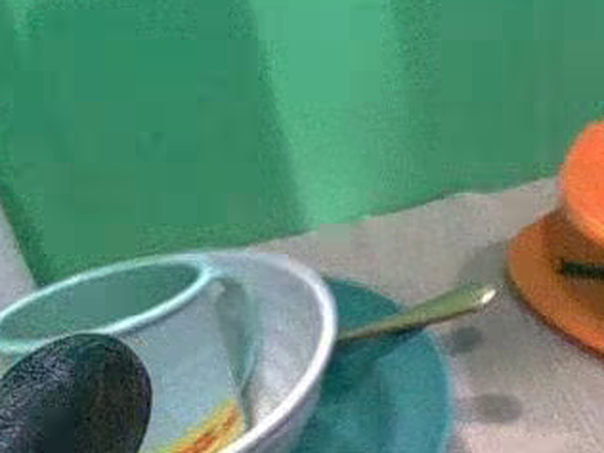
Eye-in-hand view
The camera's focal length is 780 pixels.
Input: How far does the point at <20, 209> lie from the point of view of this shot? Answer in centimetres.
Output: about 47.9 cm
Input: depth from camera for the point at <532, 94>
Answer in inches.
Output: about 19.5 in
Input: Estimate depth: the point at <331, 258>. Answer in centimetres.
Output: about 47.5 cm
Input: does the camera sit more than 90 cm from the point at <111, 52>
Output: no
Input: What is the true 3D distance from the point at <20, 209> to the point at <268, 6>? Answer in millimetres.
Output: about 192 mm
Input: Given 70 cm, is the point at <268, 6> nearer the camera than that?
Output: yes
